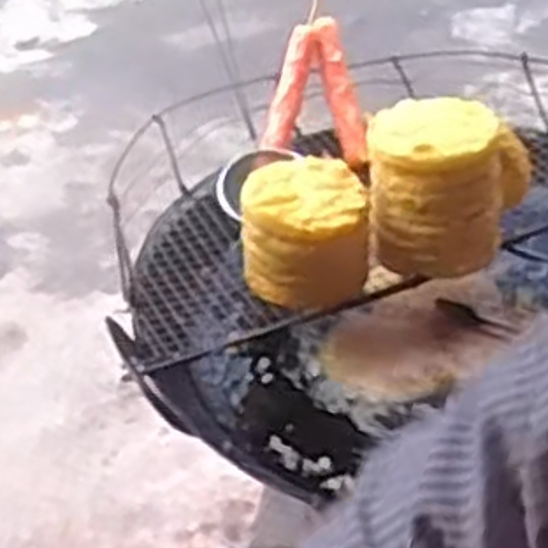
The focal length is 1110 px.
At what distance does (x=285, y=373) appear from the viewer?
0.979 m

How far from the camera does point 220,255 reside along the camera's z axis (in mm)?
1050

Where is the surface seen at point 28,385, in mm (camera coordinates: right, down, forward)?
(-394, 178, 1794)

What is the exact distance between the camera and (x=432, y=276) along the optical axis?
0.986 m

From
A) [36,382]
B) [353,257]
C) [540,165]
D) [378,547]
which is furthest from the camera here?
[36,382]

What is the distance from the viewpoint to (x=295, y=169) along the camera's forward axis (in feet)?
3.217

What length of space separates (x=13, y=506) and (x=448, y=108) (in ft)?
2.962

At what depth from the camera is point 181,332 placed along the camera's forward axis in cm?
94.8

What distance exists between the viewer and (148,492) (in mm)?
1580

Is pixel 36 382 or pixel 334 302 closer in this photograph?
pixel 334 302

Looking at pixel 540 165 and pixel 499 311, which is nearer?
pixel 499 311

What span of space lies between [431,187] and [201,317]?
227 mm

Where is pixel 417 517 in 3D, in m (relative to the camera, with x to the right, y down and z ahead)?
(0.047, 0.079, 0.382)

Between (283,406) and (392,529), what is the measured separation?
554 millimetres

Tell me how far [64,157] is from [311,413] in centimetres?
167.3

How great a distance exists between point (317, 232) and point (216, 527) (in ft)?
2.352

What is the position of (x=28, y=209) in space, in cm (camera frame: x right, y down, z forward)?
(-51.2, -13.3, 229.3)

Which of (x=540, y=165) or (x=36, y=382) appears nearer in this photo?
(x=540, y=165)

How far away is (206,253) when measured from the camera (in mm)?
1048

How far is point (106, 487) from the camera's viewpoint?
5.231 ft

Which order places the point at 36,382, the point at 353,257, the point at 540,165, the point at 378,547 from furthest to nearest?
1. the point at 36,382
2. the point at 540,165
3. the point at 353,257
4. the point at 378,547

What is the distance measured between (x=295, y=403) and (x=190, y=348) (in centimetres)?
9.9

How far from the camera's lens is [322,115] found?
1.173 meters
